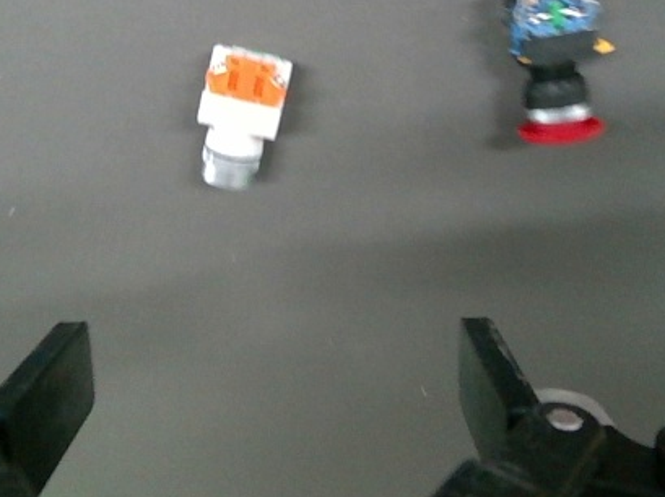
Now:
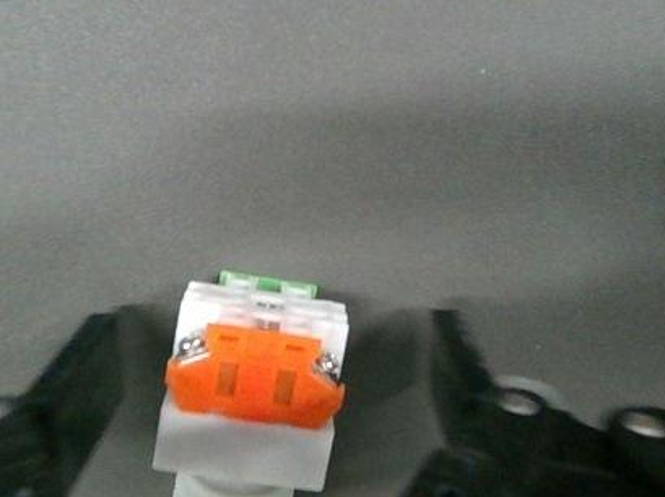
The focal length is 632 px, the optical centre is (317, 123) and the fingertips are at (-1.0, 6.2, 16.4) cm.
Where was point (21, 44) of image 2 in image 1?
out of view
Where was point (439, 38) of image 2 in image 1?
out of view
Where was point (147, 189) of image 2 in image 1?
[199, 1]
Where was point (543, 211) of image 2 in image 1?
[396, 28]
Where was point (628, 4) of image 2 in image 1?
out of view
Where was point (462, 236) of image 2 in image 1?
[354, 38]
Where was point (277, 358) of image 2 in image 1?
[256, 73]
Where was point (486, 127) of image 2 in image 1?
out of view
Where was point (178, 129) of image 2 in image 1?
out of view
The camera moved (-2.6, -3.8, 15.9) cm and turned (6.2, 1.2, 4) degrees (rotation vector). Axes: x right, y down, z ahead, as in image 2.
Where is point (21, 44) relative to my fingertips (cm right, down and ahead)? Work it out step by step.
In image 1: out of view, so can't triangulate
Depth ≈ 14.4 cm
Right of the camera = (x - centre x) · depth / focal length = (21 - 317) · 14.4 / 632 = -6.7 cm
Down from the camera = (y - centre y) · depth / focal length = (44 - 123) · 14.4 / 632 = -1.8 cm
Offset = (right, down, depth) - fingertips = (-6.7, -1.8, 14.4) - (-1.0, 6.2, 16.4) = (-5.7, -8.0, -2.0) cm
Between the fingers? no
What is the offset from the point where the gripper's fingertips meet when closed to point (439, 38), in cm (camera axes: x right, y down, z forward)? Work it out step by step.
In image 1: out of view, so can't triangulate
Depth ≈ 14.9 cm
Right of the camera = (x - centre x) · depth / focal length = (439 - 317) · 14.9 / 632 = 2.9 cm
Down from the camera = (y - centre y) · depth / focal length = (38 - 123) · 14.9 / 632 = -2.0 cm
Offset = (right, down, depth) - fingertips = (2.9, -2.0, 14.9) - (-1.0, 6.2, 16.4) = (3.9, -8.2, -1.5) cm
Between the fingers? no
